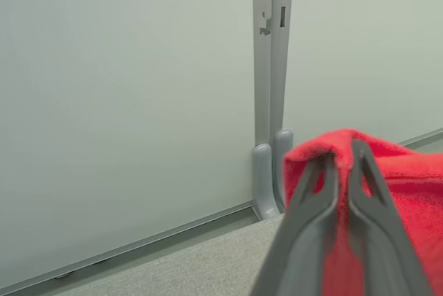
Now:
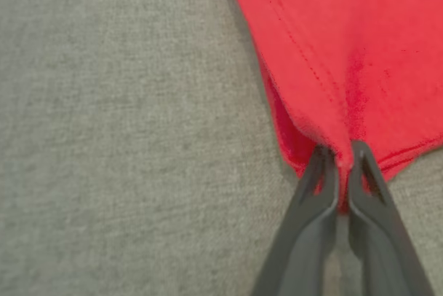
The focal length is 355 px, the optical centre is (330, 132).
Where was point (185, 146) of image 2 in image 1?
out of view
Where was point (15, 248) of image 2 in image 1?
out of view
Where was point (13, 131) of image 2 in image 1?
out of view
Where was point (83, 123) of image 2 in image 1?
out of view
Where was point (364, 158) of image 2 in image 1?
on the gripper
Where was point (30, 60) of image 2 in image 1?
out of view
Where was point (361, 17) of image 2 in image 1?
out of view
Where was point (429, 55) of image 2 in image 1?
out of view
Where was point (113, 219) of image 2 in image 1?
out of view
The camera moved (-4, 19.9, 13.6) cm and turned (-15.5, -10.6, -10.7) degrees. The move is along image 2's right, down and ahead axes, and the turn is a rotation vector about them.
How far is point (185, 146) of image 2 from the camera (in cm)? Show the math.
Match in image 1: out of view, so can't triangulate
Estimated depth ≈ 10.3 cm
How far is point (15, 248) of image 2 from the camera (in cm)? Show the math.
Match in image 1: out of view, so can't triangulate
Estimated depth ≈ 8.3 cm
